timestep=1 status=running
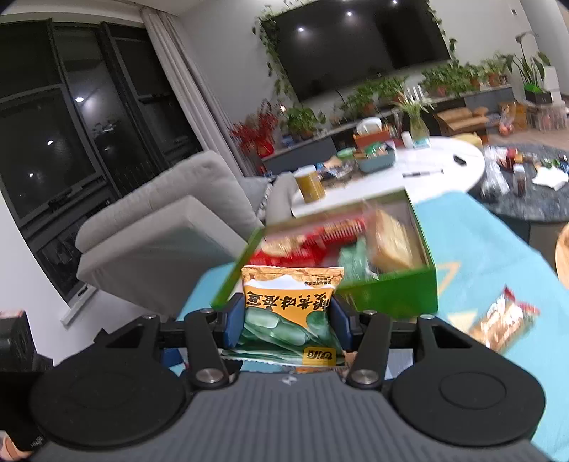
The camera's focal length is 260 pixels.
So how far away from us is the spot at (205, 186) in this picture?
approximately 22.7 inches
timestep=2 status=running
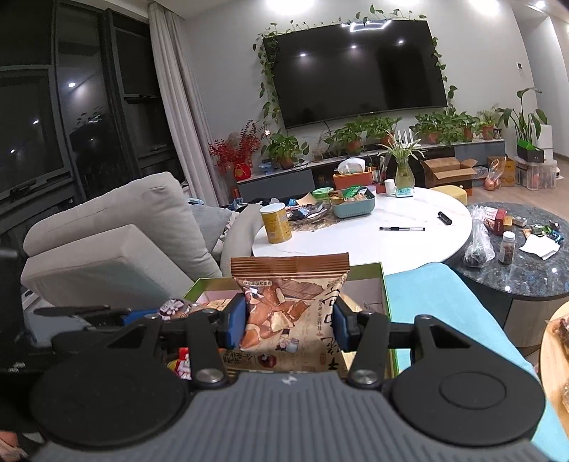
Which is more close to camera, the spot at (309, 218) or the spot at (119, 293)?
the spot at (119, 293)
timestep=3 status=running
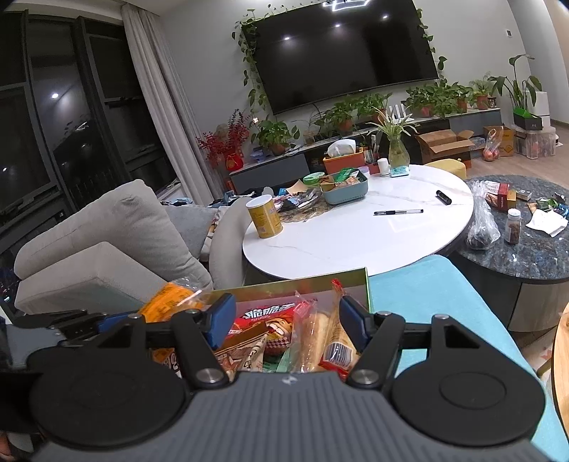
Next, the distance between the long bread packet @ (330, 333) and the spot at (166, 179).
approximately 89.3 inches
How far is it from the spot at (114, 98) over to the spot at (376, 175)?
approximately 75.0 inches
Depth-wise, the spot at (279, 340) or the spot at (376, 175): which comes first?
the spot at (279, 340)
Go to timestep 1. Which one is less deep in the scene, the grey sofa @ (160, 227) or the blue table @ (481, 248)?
the blue table
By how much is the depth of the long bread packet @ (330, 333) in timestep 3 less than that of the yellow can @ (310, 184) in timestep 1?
27.6 inches
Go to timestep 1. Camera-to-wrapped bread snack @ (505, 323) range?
approximately 6.7 inches
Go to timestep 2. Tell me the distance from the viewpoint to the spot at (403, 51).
approximately 71.0 inches
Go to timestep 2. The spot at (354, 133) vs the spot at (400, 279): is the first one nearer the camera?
no
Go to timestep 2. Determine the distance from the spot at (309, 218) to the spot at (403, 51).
approximately 81.2 inches
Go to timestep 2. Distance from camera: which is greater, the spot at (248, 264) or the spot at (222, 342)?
the spot at (248, 264)
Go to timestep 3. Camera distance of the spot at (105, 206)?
approximately 16.6 inches
